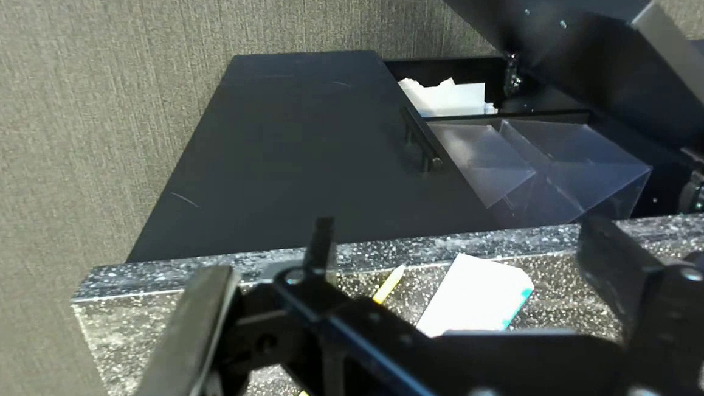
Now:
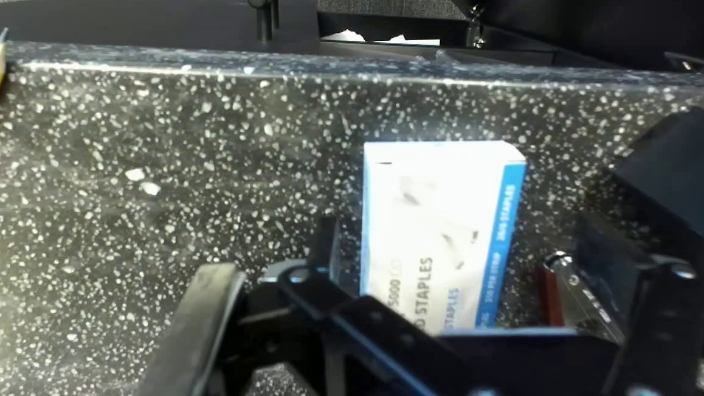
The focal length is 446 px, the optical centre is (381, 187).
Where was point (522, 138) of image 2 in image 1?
hidden
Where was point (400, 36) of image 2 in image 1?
[450, 80]
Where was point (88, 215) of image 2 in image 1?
hidden
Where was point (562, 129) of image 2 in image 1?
hidden
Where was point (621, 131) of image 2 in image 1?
hidden
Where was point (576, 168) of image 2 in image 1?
hidden
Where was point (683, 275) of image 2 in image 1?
on the gripper
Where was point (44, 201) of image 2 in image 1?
hidden
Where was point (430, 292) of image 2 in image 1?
hidden
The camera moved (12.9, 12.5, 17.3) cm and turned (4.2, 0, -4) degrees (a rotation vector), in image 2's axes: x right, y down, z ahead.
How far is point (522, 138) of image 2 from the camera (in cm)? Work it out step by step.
Same point in image 1: hidden, so can't triangulate
Estimated depth ≈ 17.3 cm
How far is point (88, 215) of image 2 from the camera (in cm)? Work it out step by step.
Same point in image 1: hidden, so can't triangulate
Estimated depth ≈ 16.9 cm
